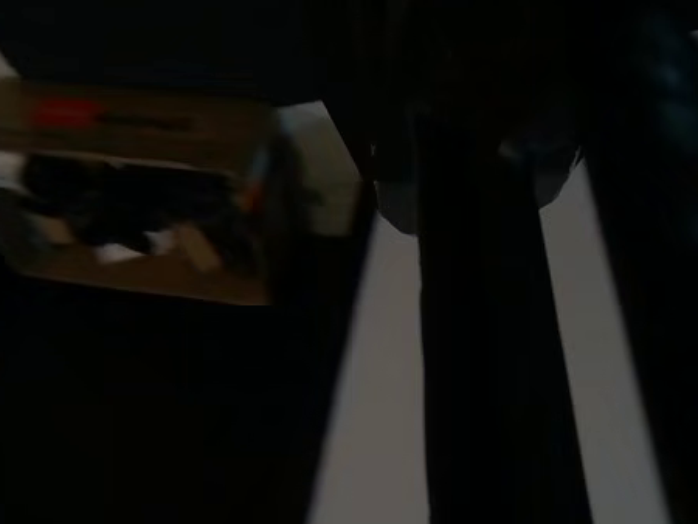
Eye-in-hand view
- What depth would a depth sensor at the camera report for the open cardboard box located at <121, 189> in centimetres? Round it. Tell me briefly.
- Roughly 84 centimetres.
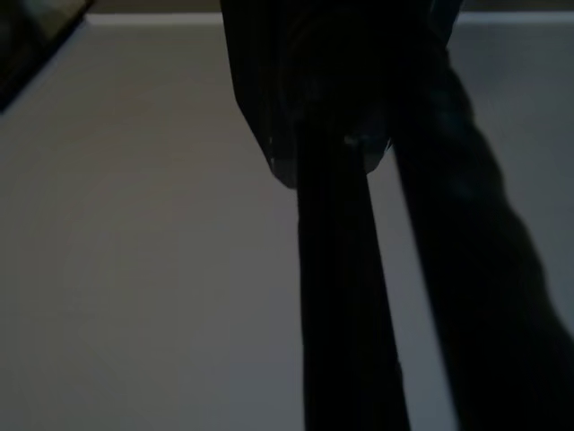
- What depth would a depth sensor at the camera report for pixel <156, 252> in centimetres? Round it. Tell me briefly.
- Roughly 40 centimetres.
